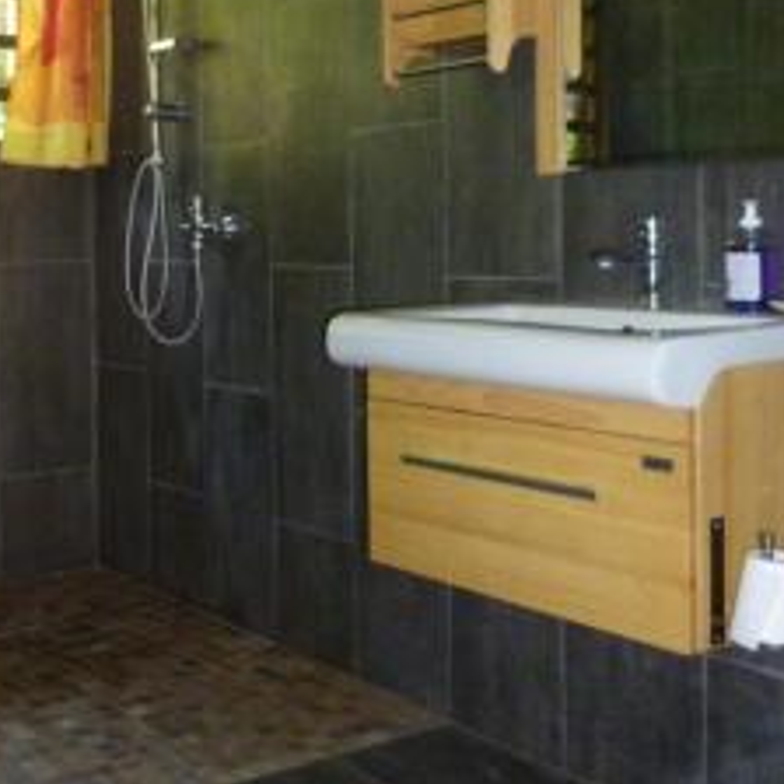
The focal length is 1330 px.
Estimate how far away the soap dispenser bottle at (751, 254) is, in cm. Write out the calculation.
Endpoints: (748, 198), (748, 311)
Actual size ≈ 18.6 cm
Size in pixels = 311 − 198 = 113 px
Distance = focal length × actual size / size in pixels = 1330 × 18.6 / 113 = 218.9 cm
